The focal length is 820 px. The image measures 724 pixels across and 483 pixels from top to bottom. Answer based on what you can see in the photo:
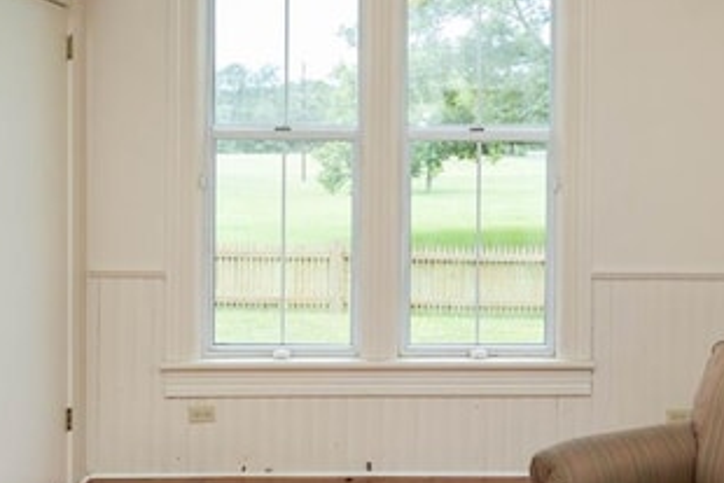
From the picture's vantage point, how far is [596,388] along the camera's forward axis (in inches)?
136

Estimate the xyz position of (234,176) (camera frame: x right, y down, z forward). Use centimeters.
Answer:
(-54, -29, 355)

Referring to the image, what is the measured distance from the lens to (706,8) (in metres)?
3.23

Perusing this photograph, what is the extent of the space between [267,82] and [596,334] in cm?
175

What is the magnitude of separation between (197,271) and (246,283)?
0.21 m

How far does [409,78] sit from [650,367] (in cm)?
159

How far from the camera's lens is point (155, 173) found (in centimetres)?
348

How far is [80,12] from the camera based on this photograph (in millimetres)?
3345

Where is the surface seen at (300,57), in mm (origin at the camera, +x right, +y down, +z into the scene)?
(-261, -790, 3464)

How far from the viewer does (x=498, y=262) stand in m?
3.51

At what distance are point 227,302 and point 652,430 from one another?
194 centimetres

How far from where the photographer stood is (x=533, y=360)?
3.45 m

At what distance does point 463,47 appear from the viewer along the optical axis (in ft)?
11.2

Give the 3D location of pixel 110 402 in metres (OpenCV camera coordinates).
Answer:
(-1.02, 0.65, 3.59)

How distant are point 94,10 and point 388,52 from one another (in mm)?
1225

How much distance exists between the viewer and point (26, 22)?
2.92 metres

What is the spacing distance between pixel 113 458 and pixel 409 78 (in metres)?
2.00

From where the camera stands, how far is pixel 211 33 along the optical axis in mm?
3482
